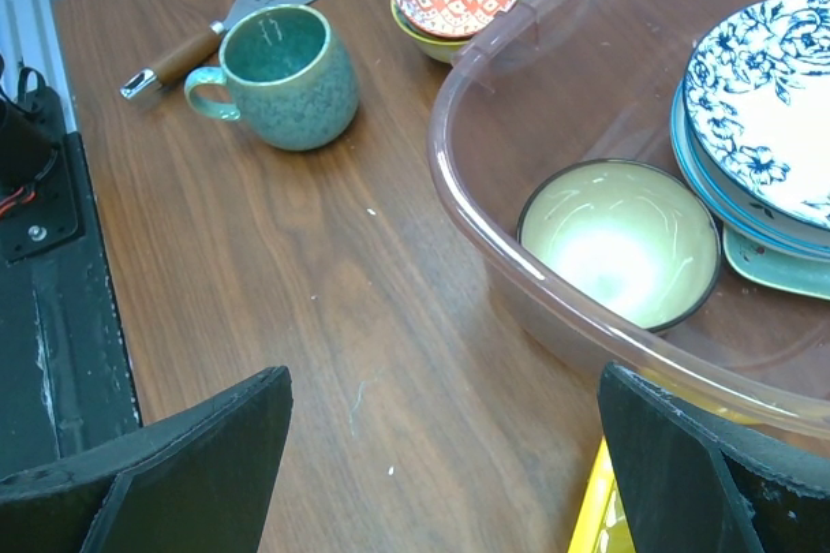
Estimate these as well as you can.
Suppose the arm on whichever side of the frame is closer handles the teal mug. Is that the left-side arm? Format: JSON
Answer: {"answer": "yes"}
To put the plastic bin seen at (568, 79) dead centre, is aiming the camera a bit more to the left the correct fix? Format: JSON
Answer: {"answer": "no"}
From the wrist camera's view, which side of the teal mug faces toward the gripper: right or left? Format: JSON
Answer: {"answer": "right"}
